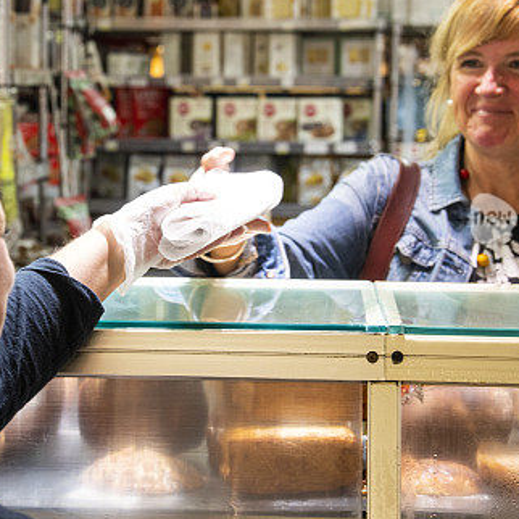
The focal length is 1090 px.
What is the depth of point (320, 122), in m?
7.055
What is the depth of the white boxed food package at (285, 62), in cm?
701.2
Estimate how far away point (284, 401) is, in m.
1.347
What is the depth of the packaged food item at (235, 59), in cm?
707.8
